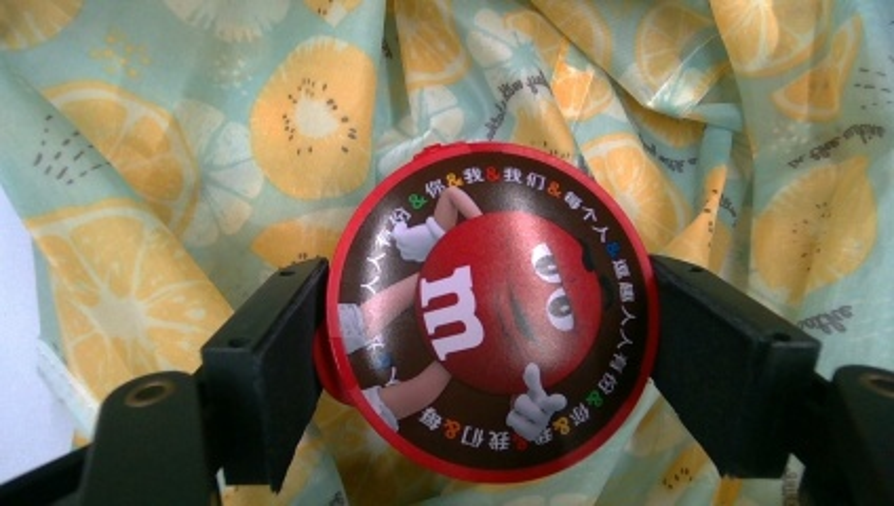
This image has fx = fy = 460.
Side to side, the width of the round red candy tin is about 6.2 cm.
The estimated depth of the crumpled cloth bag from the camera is 14.0 cm.
